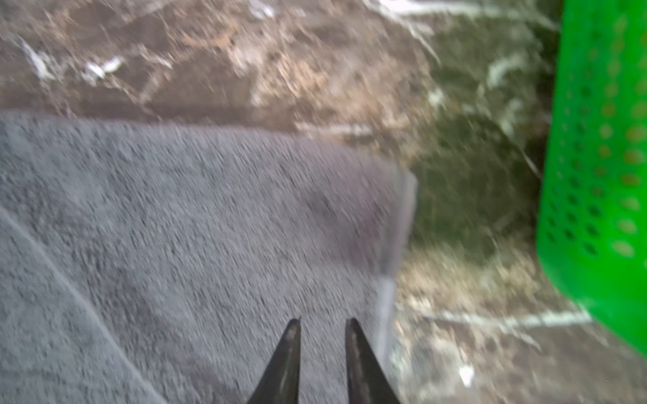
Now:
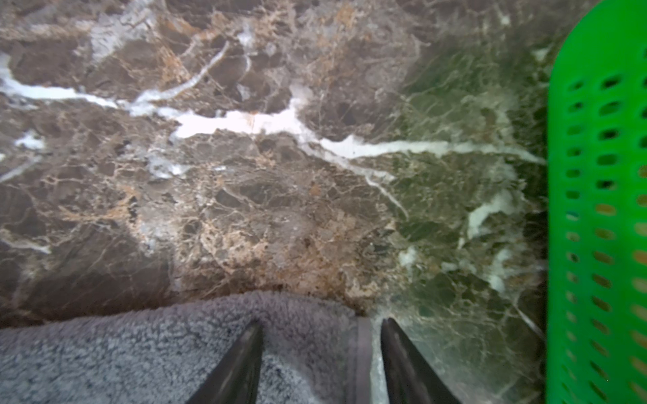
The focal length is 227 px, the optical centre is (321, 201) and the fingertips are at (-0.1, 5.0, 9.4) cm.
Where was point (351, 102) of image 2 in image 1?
out of view
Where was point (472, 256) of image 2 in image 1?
[489, 103]
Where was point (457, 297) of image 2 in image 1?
[473, 136]
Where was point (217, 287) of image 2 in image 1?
[286, 108]
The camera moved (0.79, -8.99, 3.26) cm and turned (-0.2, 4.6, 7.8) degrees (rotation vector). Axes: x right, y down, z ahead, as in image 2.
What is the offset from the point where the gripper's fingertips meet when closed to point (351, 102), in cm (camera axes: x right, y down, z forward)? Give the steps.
Match in image 1: out of view, so can't triangulate
Depth by eye: about 10.0 cm
Right of the camera: about 1.3 cm
Down from the camera: about -4.1 cm
Offset = (right, down, depth) - fingertips = (1.3, -4.1, 10.0) - (-0.1, 5.0, 9.4) = (1.4, -9.1, 0.6) cm
Would closing now pinch that exact spot? no
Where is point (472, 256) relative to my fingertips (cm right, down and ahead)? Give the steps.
Match in image 1: (489, 103)
Lens distortion: small
Corrected for the turn = (489, 103) rotated by (0.2, -4.6, -7.8) degrees = (449, 87)
Parallax in y = 87 - 256 = -169 px
Pixels from centre = 87 - 201 = -114 px
Depth = (focal length * move down - pixels from centre * move ahead) / parallax = (227 * (-8.99) - (-114) * 3.26) / (-169) = (-2040.73 - (-371.64)) / (-169) = -1669.09 / (-169) = 9.9 cm
Right of the camera: about 6.6 cm
Down from the camera: about 2.2 cm
Offset = (right, down, depth) - fingertips = (6.6, 2.2, 9.9) - (-0.1, 5.0, 9.4) = (6.7, -2.8, 0.5) cm
Would closing now pinch that exact spot? no
